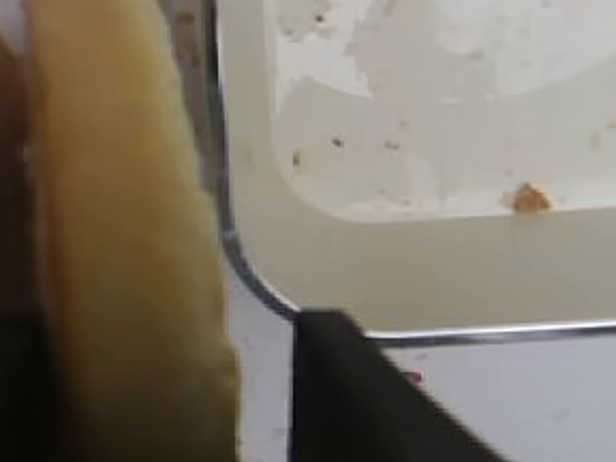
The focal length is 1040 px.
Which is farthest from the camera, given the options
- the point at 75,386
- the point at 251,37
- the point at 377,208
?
the point at 377,208

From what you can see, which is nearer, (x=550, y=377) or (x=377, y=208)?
(x=377, y=208)

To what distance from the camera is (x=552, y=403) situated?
22.6 centimetres

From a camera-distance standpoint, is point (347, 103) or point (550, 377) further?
point (550, 377)

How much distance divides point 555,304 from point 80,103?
11.2cm

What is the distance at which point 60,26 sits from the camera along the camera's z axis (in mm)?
104

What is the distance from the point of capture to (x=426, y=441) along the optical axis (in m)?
0.091

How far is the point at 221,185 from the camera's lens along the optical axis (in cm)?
18.1

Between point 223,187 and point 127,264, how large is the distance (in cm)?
8.8

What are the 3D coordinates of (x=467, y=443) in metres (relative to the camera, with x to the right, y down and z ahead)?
(0.013, 0.017, 0.091)

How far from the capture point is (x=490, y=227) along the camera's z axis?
0.649 feet

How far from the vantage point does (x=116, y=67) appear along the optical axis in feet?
0.327

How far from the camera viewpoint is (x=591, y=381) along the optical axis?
0.734 feet

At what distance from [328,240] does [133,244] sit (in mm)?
101

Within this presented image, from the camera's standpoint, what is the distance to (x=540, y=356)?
22.0 cm

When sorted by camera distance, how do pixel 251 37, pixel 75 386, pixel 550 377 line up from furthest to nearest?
1. pixel 550 377
2. pixel 251 37
3. pixel 75 386

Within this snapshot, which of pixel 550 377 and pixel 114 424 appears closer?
pixel 114 424

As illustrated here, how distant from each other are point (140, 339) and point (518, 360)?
0.139 meters

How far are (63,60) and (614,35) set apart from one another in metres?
0.115

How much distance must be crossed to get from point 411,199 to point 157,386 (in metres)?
0.109

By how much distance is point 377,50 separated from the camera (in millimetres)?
182

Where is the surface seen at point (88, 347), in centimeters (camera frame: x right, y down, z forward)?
(-2.0, 1.1, 9.4)

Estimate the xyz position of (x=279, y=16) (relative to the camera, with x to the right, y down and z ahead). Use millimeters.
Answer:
(-5, -36, 177)
